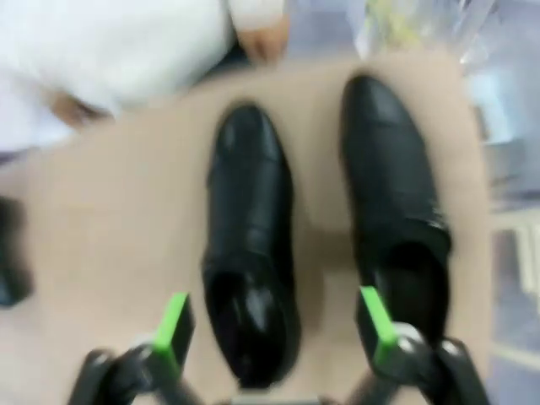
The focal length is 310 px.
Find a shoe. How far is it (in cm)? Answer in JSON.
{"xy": [248, 278], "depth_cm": 21.9}
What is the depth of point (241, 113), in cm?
29.0
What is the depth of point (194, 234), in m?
0.33
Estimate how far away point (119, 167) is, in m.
0.36
